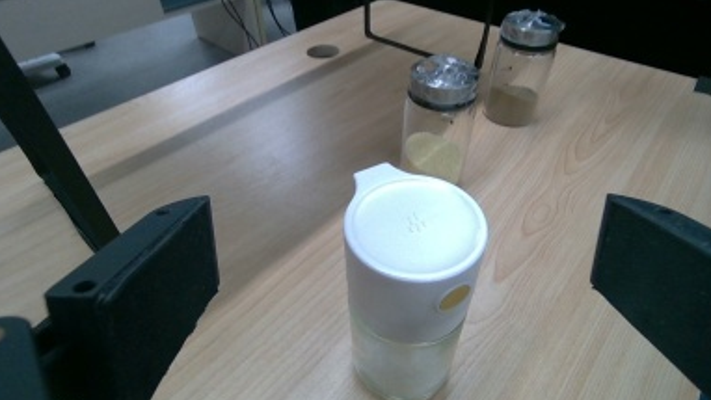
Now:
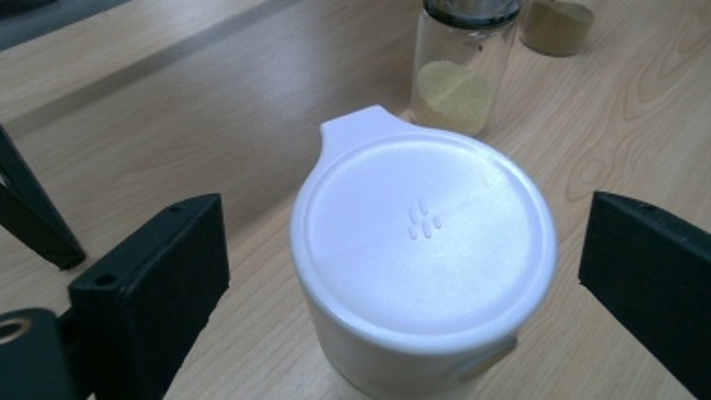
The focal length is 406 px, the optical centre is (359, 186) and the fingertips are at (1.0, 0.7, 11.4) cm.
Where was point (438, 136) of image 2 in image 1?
[424, 179]
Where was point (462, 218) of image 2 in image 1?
[437, 221]
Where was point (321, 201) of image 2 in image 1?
[359, 214]
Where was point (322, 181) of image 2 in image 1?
[359, 203]
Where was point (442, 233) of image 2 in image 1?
[426, 228]
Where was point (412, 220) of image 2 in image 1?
[410, 223]
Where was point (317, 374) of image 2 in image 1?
[340, 366]
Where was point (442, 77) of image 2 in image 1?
[423, 144]
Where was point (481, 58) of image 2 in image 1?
[453, 130]
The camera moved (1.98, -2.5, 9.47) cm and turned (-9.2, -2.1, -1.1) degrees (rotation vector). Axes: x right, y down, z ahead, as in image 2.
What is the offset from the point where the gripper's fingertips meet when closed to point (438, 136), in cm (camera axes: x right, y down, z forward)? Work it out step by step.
Match in image 1: (424, 179)
Lens distortion: small
With the camera's turn undone = (424, 179) rotated by (9.2, 2.1, 1.1) degrees = (441, 114)
Disparity in y = 114 - 136 = -22 px
Pixels from centre = 114 - 186 = -72 px
Depth = (focal length * move down - pixels from centre * move ahead) / disparity = (406 * (-2.5) - (-72) * 9.47) / (-22) = (-1015 - (-681.84)) / (-22) = -333.16 / (-22) = 15.1 cm
Right of the camera = (x - centre x) * depth / focal length = (438 - 359) * 15.1 / 406 = 2.9 cm
Down from the camera = (y - centre y) * depth / focal length = (136 - 186) * 15.1 / 406 = -1.9 cm
From the fingertips = (right, down, depth) - fingertips = (2.9, -1.9, 15.1) - (1.0, 0.7, 11.4) = (1.9, -2.6, 3.7) cm
Would the fingertips close on that exact spot? no
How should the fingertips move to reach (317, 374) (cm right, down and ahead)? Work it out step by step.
Match in image 1: (340, 366)
Lens distortion: small
With the camera's turn undone = (340, 366) rotated by (9.2, 2.1, 1.1) degrees = (353, 292)
Disparity in y = 292 - 374 = -82 px
Pixels from centre = 292 - 186 = 106 px
Depth = (focal length * move down - pixels from centre * move ahead) / disparity = (406 * (-2.5) - 106 * 9.47) / (-82) = (-1015 - 1003.82) / (-82) = -2018.82 / (-82) = 24.6 cm
Right of the camera = (x - centre x) * depth / focal length = (317 - 359) * 24.6 / 406 = -2.5 cm
Down from the camera = (y - centre y) * depth / focal length = (374 - 186) * 24.6 / 406 = 11.4 cm
From the fingertips = (right, down, depth) - fingertips = (-2.5, 11.4, 24.6) - (1.0, 0.7, 11.4) = (-3.5, 10.7, 13.2) cm
Would the fingertips close on that exact spot? no
